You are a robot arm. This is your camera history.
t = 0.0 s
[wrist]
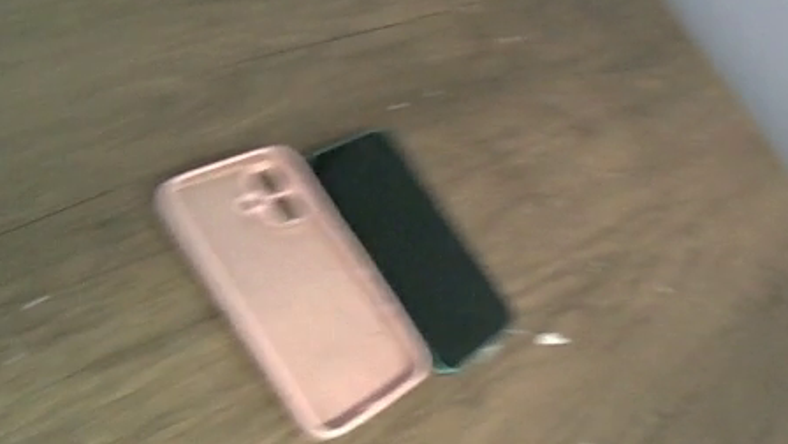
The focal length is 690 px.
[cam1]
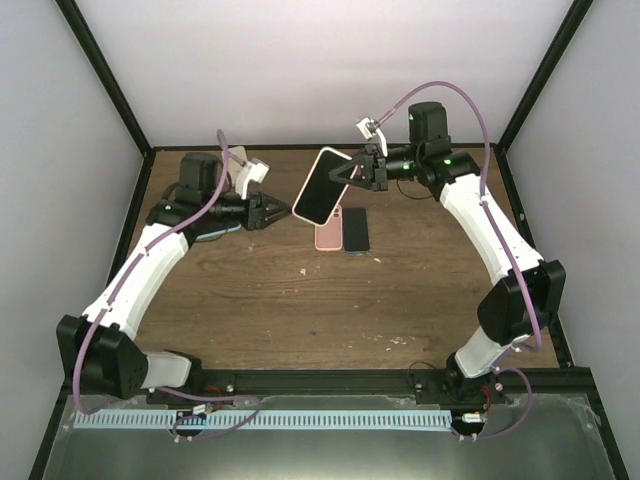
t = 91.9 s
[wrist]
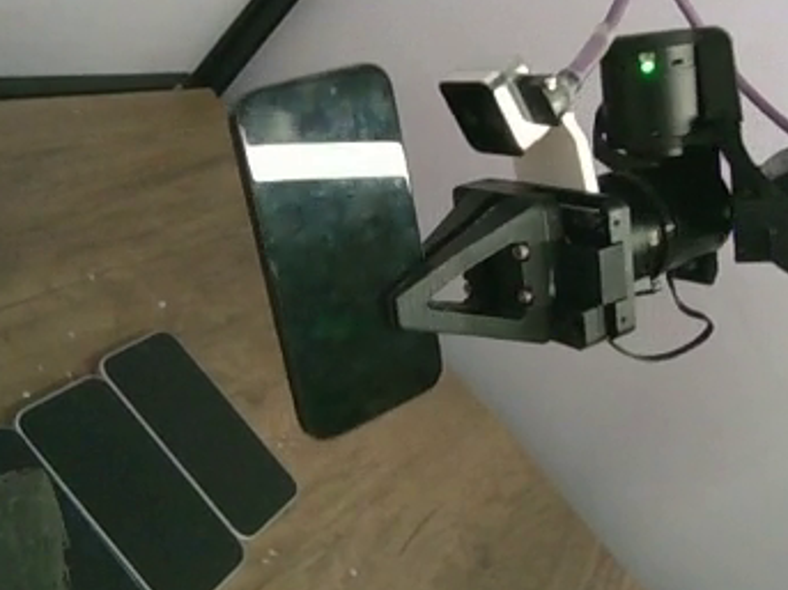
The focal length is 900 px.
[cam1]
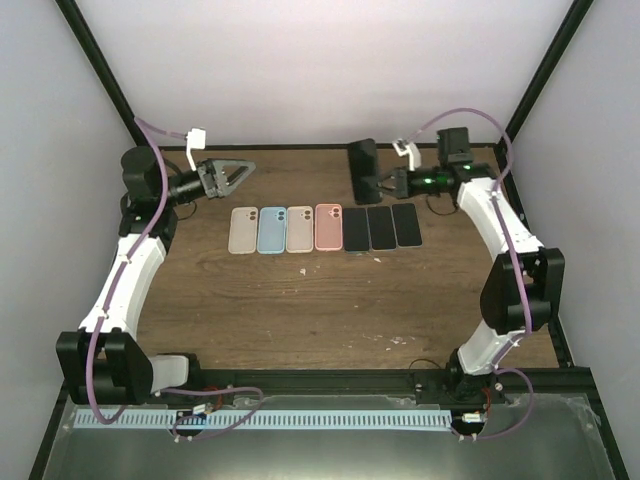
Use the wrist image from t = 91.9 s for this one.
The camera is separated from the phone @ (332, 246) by 13.9 inches.
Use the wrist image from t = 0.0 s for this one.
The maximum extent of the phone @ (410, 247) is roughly 5.8 inches.
